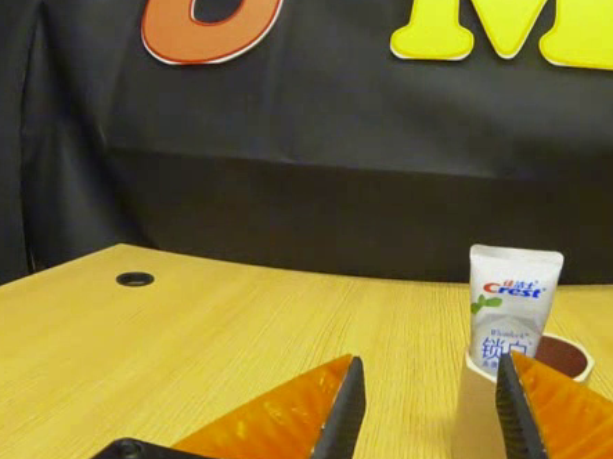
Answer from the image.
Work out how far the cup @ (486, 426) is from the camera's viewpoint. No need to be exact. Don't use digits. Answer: Nineteen centimetres.
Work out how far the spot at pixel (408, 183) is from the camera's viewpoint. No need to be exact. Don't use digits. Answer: Fifty centimetres.
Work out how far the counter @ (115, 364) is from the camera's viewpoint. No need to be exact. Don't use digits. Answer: Thirty-two centimetres.
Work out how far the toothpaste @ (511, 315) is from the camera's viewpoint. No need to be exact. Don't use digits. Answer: Eighteen centimetres.
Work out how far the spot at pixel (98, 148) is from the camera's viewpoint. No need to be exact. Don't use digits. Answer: Sixty-three centimetres.
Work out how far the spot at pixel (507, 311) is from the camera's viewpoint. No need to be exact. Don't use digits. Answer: Eighteen centimetres.
